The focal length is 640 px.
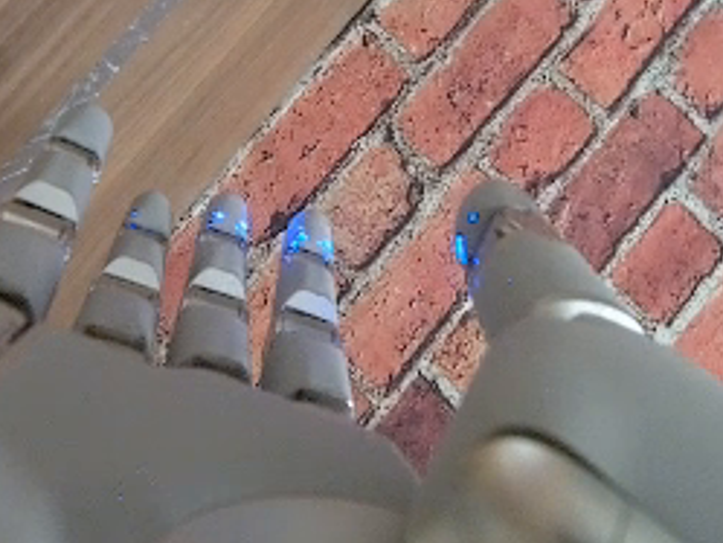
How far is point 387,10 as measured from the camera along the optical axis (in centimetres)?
53.3

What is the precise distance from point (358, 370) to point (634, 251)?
9.33 inches

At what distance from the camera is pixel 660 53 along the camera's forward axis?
1.858ft

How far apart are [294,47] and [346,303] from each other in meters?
0.18

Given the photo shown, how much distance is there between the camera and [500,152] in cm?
53.5

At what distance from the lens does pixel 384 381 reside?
508mm

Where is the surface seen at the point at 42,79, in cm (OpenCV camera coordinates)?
(-11.3, -6.2, 20.9)

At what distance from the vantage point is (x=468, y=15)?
0.54 meters

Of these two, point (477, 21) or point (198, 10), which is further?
point (477, 21)

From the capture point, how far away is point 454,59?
537 mm

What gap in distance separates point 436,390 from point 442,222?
0.396 ft

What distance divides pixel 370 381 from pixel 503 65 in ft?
0.86

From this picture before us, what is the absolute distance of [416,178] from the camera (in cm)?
52.5

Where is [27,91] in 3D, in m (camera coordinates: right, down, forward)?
(-0.117, -0.058, 0.207)

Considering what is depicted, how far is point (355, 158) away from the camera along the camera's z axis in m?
0.52

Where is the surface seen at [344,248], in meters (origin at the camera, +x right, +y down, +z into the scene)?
(-0.017, -0.018, 0.512)

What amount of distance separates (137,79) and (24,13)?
93 millimetres

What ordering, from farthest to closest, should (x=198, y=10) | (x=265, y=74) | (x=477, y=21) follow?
1. (x=477, y=21)
2. (x=265, y=74)
3. (x=198, y=10)

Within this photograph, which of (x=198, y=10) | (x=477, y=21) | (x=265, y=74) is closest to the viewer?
(x=198, y=10)

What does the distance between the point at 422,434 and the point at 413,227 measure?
0.15 m

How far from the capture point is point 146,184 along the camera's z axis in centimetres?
37.3

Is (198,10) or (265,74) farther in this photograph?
(265,74)
